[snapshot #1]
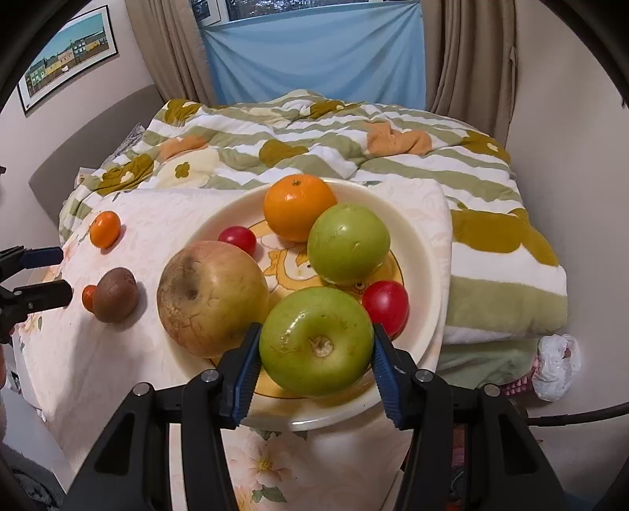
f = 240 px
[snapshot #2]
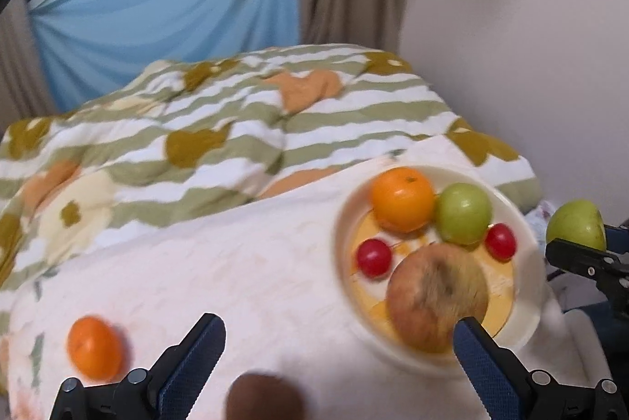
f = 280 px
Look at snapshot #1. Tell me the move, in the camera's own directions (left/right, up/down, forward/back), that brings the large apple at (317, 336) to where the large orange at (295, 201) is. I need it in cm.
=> left: 1.5 centimeters / up: 7.6 centimeters / forward: 7.8 centimeters
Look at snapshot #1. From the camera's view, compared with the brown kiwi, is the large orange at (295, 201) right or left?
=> right
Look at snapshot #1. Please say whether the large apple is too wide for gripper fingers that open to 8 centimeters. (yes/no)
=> no
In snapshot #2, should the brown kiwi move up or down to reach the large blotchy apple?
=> up
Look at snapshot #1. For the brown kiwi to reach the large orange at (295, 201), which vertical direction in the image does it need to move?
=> up
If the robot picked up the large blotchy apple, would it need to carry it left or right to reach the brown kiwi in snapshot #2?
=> left
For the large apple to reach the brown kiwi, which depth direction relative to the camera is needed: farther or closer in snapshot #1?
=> farther
